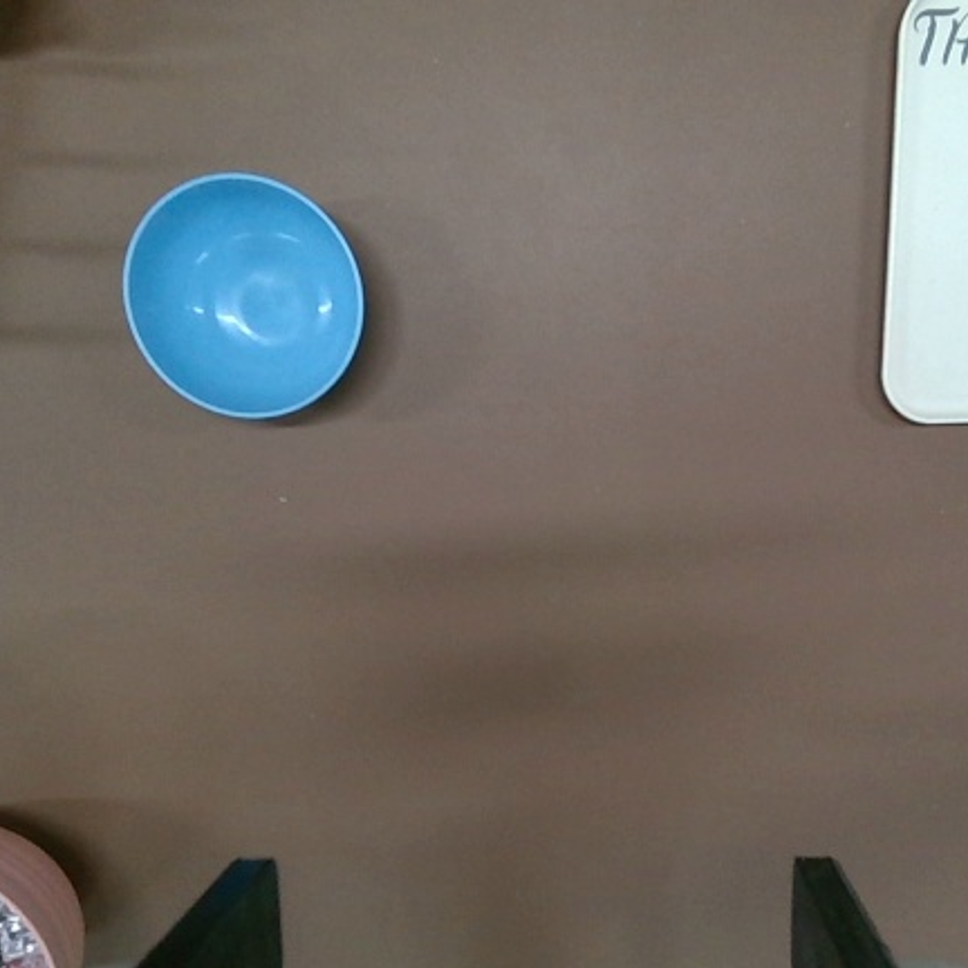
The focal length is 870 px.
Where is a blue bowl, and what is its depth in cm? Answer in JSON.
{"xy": [240, 274], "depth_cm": 51.9}
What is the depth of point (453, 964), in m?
0.65
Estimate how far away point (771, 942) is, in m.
0.66
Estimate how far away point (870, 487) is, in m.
0.58
